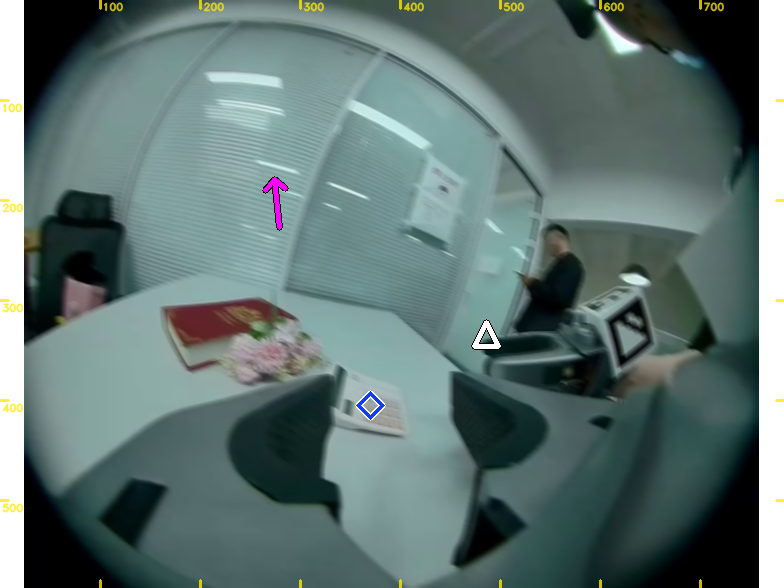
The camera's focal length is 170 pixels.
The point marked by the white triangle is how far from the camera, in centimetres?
around 190.4 cm
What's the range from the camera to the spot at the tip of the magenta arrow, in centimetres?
around 64.1 cm
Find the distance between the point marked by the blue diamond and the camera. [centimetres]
around 25.8 cm
